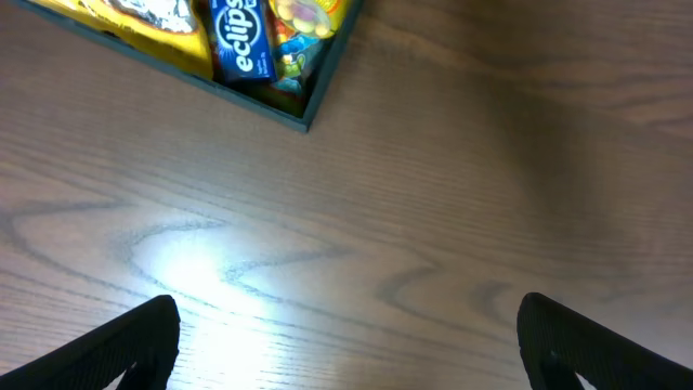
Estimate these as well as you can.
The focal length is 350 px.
The small blue packet at (244, 50): how do the jaws need to move on all three axes to get there?
(A) 71 mm right, 61 mm down, 192 mm forward
(B) 71 mm left, 61 mm up, 192 mm forward
(C) 71 mm right, 61 mm up, 192 mm forward
(D) 71 mm left, 61 mm down, 192 mm forward
B
Determine how far the end effector tips are from the yellow candy packet at (157, 25).
(A) 233 mm
(B) 431 mm
A
